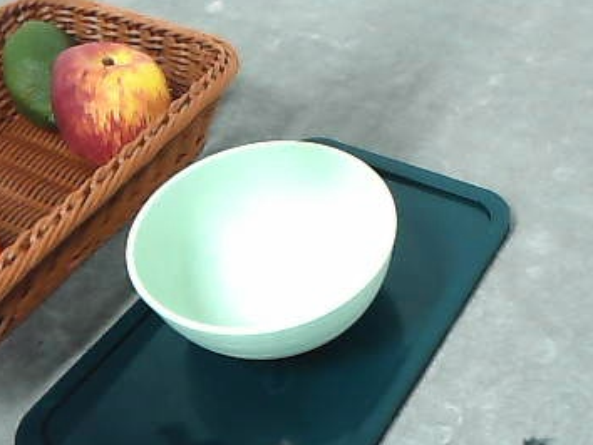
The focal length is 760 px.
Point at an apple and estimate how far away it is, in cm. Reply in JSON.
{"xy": [108, 86], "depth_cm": 44.2}
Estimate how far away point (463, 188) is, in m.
0.466
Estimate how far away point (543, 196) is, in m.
0.470
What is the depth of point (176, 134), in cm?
44.4
